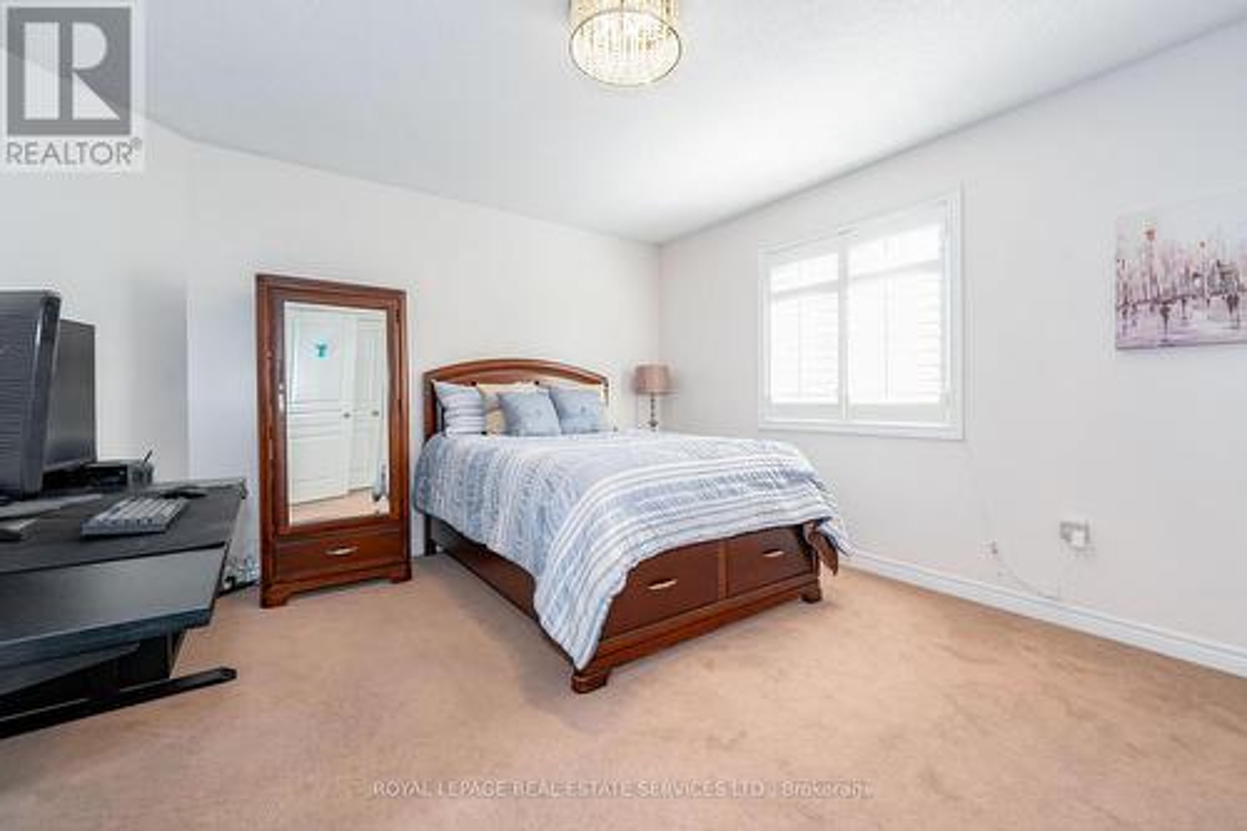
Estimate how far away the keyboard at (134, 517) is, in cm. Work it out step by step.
Edge pixels: (86, 520), (183, 512)
Real size ≈ 22.0 cm
Size in the image = √((183 - 86)² + (520 - 512)²) = 97 px
Focal length ≈ 540 px
Distance = focal length × real size / size in the image = 540 × 22.0 / 97 = 122.5 cm
